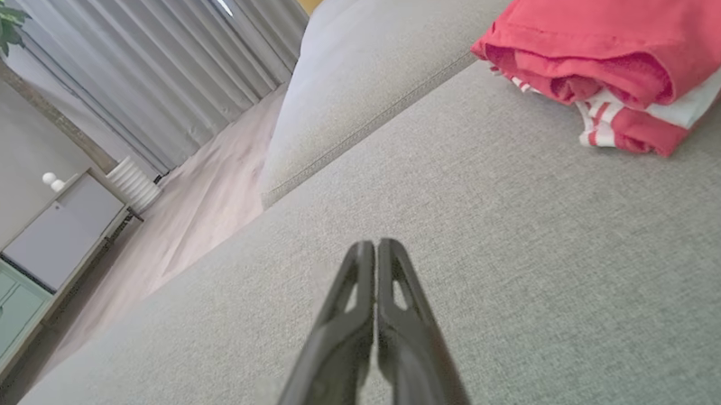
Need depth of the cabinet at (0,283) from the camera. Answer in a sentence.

The z-distance from the camera to the cabinet at (0,283) is 201 cm.

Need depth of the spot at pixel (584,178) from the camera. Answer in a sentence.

The z-distance from the camera to the spot at pixel (584,178) is 22 cm.

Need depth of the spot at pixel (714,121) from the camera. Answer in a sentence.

The z-distance from the camera to the spot at pixel (714,121) is 19 cm.

